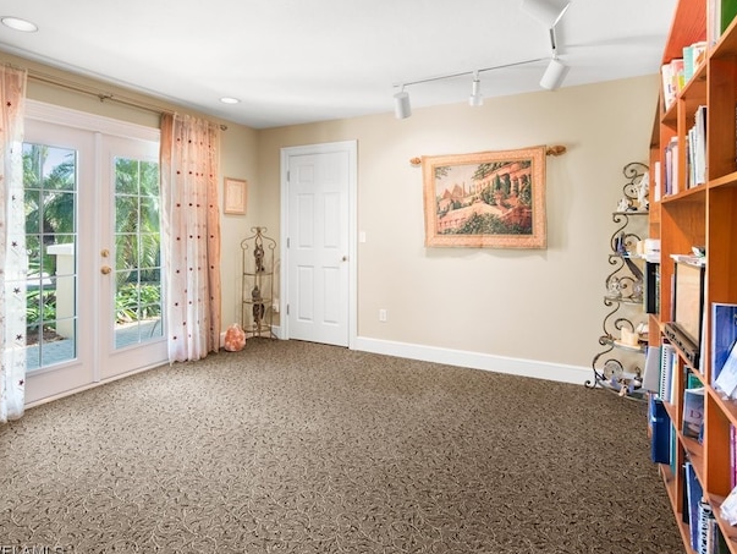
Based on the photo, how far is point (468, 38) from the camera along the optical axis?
2800mm

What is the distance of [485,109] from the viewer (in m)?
4.02

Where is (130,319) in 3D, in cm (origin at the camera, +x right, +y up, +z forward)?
(-206, -37, 391)

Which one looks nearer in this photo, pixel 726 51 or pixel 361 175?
pixel 726 51

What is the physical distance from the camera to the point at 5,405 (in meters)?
2.88

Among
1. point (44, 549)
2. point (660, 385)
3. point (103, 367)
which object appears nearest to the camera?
point (44, 549)

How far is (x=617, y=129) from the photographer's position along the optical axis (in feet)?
11.6

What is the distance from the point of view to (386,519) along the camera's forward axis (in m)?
1.95

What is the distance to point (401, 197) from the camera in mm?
4472

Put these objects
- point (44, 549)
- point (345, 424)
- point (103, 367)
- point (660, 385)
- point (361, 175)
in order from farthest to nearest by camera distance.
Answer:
point (361, 175) > point (103, 367) > point (345, 424) > point (660, 385) > point (44, 549)

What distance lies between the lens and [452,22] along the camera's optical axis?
259 cm

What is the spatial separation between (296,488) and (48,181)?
2.80 meters

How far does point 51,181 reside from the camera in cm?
326

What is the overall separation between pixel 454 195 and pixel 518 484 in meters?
2.62

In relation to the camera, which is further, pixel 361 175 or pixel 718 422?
pixel 361 175

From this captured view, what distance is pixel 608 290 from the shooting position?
362cm

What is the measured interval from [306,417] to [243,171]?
3.14m

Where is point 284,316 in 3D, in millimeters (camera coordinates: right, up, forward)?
(-967, -447, 5213)

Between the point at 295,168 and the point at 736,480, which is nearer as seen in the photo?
the point at 736,480

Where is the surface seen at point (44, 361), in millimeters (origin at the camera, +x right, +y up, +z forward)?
(-2349, -611, 3284)

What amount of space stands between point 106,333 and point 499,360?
10.9ft

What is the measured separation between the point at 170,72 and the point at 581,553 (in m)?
3.81

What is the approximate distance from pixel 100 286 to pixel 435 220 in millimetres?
2907
